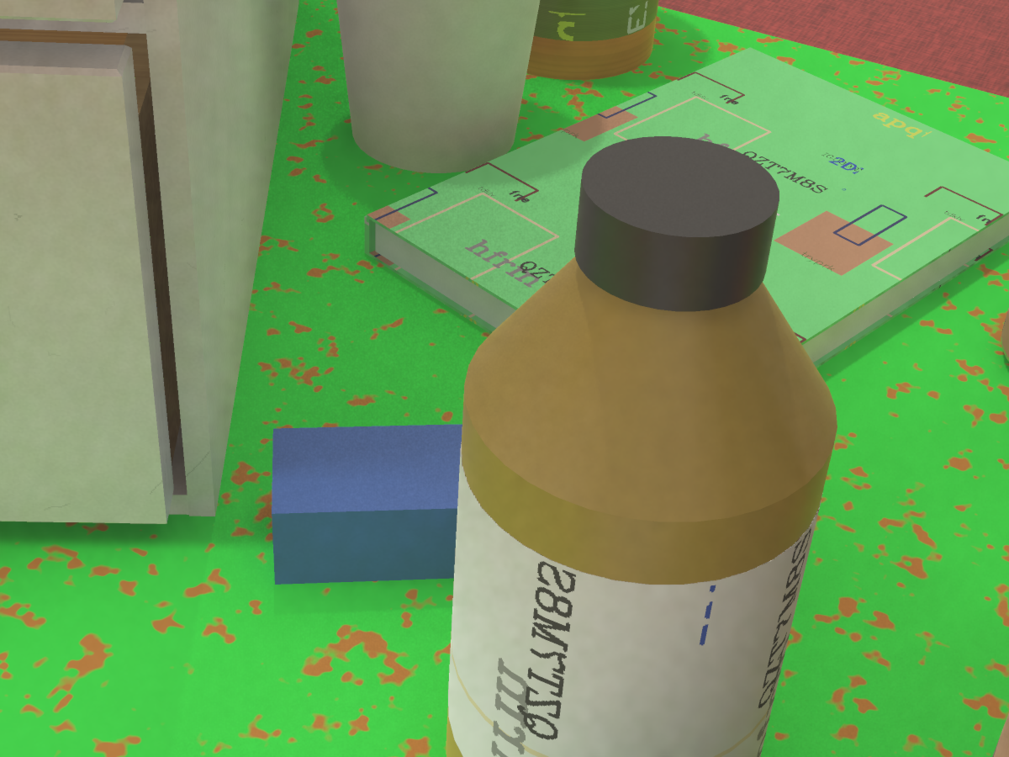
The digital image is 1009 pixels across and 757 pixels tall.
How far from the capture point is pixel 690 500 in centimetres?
23.7

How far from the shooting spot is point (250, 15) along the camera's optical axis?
42.0 cm

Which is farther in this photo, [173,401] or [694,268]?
[173,401]

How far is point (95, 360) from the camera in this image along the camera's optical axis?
324 millimetres

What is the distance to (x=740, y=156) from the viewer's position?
9.63 inches

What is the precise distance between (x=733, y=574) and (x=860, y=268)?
0.708 feet

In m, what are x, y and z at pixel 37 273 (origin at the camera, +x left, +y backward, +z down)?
(0.093, -0.311, -0.021)

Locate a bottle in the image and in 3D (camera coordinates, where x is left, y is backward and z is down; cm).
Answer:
(638, 478), at (-2.0, -23.6, 1.5)

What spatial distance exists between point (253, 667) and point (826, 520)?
0.141 metres

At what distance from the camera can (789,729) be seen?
325mm

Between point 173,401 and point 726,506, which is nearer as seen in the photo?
point 726,506

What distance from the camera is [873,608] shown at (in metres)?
0.355

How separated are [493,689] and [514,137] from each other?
27.6cm

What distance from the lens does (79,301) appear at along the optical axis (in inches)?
12.41

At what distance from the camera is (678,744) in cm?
26.9

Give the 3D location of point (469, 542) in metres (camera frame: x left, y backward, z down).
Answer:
(0.006, -0.266, 0.028)

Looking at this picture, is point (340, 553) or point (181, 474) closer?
point (340, 553)

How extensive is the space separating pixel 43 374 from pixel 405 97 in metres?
0.190
